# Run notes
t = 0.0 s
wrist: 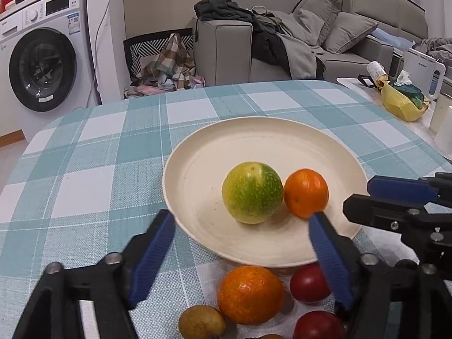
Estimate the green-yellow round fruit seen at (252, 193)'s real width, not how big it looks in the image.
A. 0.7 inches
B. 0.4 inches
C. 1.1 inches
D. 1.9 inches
D
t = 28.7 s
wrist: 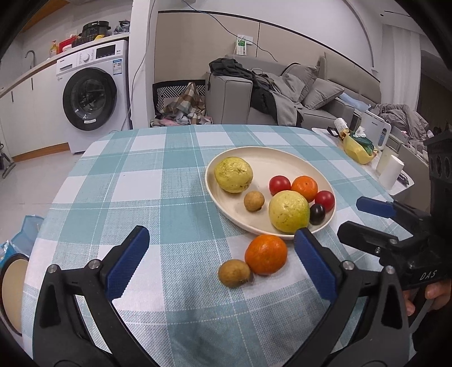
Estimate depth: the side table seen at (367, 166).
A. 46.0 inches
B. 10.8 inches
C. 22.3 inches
C
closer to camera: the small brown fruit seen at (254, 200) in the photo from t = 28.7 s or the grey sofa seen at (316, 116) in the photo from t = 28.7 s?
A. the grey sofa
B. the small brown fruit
B
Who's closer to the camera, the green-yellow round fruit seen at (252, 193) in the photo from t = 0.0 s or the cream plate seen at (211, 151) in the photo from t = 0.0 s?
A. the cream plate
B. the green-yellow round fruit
B
